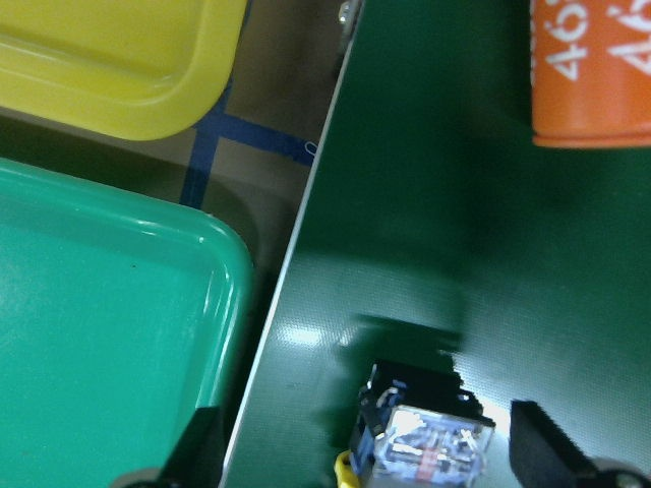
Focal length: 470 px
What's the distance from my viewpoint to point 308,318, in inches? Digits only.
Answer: 6.0
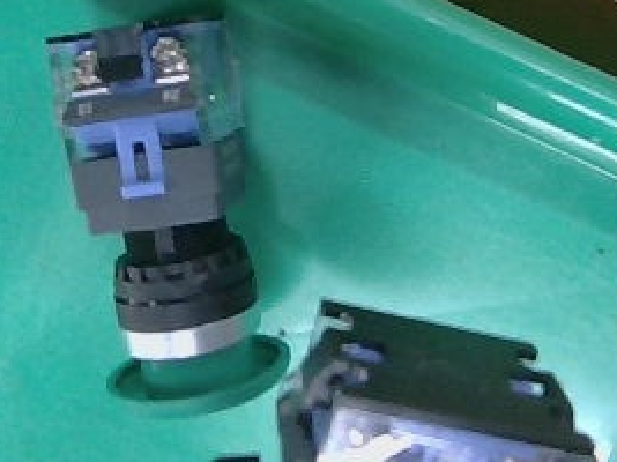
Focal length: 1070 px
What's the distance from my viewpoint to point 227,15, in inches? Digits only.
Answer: 9.0
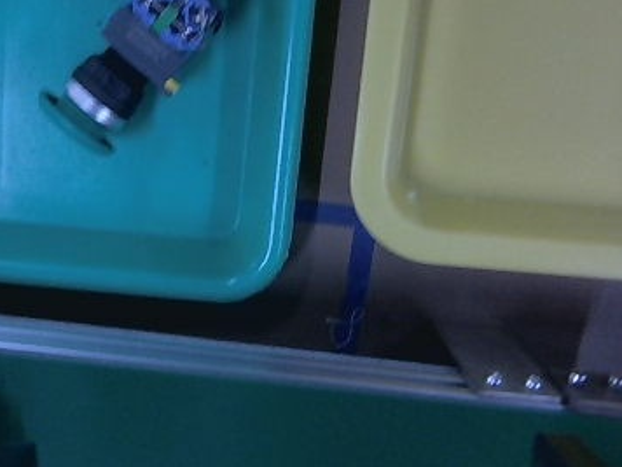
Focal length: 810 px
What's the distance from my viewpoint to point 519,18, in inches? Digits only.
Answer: 12.5
